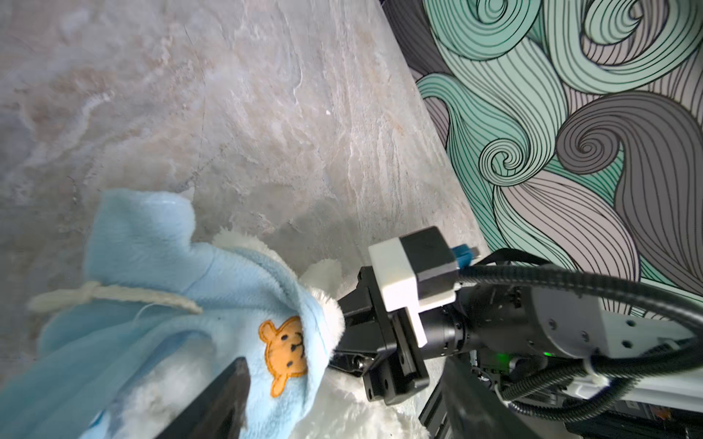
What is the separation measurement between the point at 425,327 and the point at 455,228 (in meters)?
0.398

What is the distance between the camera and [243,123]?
312mm

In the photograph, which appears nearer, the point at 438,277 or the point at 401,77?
the point at 438,277

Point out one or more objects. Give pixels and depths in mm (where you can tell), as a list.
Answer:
- patterned side wall (570,114): 501 mm
- teddy bear (343,410)
- blue hoodie (171,304): 109 mm

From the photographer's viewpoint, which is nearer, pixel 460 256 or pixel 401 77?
pixel 460 256

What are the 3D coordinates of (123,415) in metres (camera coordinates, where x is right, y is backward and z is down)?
(-0.090, -0.099, 0.071)

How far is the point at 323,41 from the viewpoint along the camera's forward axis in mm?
437

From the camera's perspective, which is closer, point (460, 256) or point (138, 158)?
point (460, 256)

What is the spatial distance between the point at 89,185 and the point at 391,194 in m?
0.388

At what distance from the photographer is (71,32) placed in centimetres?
23.2

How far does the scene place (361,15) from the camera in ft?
1.735

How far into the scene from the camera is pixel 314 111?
0.387 m

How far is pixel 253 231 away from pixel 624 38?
67.6 cm

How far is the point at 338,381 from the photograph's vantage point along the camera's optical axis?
201 millimetres

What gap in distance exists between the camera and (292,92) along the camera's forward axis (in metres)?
0.370

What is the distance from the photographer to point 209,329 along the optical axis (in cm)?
10.6

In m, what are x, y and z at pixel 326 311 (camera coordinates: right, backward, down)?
(-0.013, -0.168, 0.054)

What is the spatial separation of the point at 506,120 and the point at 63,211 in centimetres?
74.5
